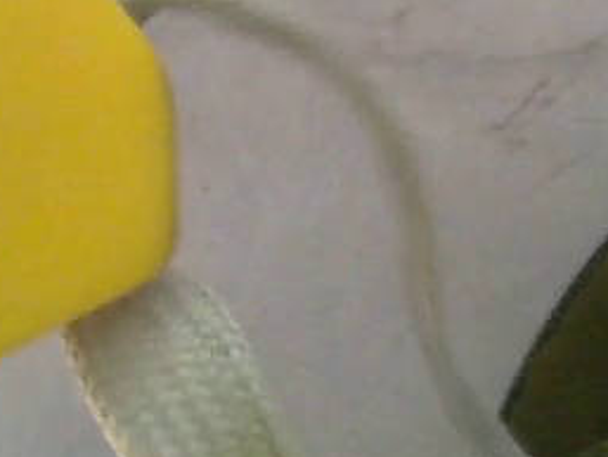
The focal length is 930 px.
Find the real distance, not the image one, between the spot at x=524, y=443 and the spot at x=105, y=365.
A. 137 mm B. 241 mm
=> A.
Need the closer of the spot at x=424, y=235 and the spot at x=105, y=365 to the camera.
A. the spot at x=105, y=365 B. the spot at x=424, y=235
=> A.
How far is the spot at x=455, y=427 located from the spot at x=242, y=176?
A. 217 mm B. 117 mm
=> B.
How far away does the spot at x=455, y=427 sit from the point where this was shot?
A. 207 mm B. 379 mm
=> A.
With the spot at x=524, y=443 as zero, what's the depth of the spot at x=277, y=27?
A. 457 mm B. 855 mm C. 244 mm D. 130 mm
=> D.
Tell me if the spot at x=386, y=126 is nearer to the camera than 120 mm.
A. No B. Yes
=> A.
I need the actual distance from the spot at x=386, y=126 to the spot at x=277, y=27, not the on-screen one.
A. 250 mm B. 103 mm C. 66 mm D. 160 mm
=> C.
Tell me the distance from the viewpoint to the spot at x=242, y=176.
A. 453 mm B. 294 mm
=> B.
